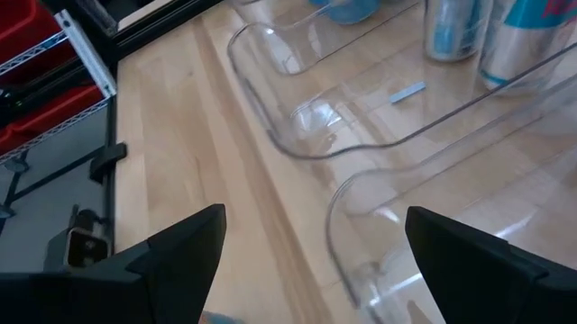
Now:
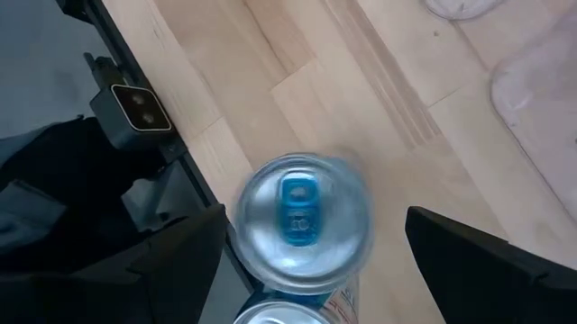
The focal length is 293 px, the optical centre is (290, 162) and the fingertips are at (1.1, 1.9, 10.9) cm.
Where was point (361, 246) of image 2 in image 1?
out of view
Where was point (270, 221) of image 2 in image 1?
out of view
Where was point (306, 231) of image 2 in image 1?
out of view
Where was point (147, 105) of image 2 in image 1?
[93, 250]
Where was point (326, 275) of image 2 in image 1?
out of view
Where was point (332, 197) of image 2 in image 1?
out of view
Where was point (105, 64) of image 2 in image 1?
[83, 215]
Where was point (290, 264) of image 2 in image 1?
out of view
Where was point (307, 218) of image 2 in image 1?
out of view
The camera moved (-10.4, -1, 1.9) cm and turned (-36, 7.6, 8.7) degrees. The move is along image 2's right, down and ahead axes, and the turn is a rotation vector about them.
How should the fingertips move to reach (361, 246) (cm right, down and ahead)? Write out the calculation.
Match in image 1: out of view, so can't triangulate
Depth ≈ 12.0 cm
Right of the camera = (x - centre x) * depth / focal length = (361 - 290) * 12.0 / 293 = 2.9 cm
Down from the camera = (y - centre y) * depth / focal length = (246 - 162) * 12.0 / 293 = 3.4 cm
Offset = (right, down, depth) - fingertips = (2.9, 3.4, 12.0) - (1.1, 1.9, 10.9) = (1.8, 1.5, 1.1) cm
Is that point where the fingertips would close? no
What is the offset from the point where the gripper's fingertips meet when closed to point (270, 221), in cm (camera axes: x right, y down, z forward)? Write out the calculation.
Match in image 1: out of view, so can't triangulate
Depth ≈ 12.6 cm
Right of the camera = (x - centre x) * depth / focal length = (270 - 290) * 12.6 / 293 = -0.9 cm
Down from the camera = (y - centre y) * depth / focal length = (221 - 162) * 12.6 / 293 = 2.5 cm
Offset = (right, down, depth) - fingertips = (-0.9, 2.5, 12.6) - (1.1, 1.9, 10.9) = (-2.0, 0.6, 1.7) cm
Is that point where the fingertips would close? maybe
